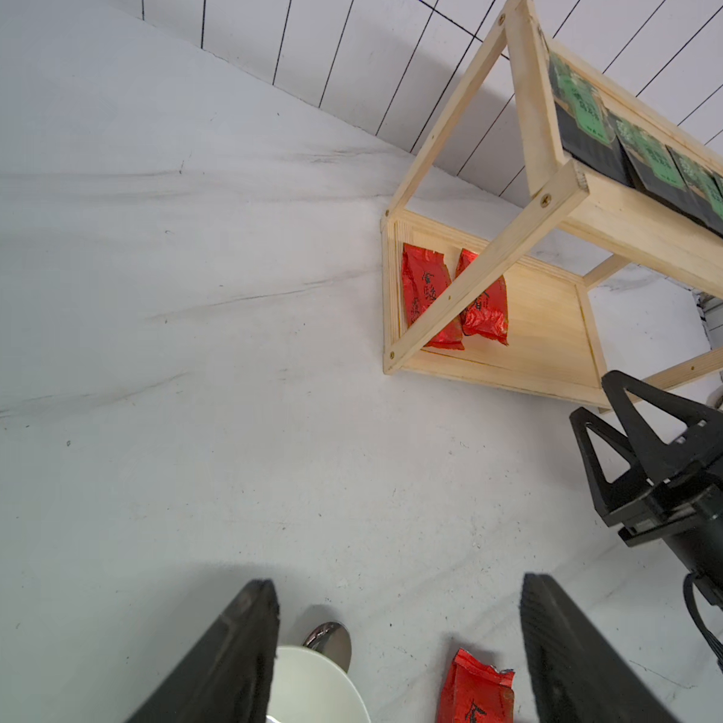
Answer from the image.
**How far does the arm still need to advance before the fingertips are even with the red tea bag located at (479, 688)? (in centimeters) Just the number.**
10.0

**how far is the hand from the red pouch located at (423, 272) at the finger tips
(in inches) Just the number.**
12.7

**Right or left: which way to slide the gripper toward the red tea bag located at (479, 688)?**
right

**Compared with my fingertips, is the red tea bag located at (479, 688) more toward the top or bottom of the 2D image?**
bottom

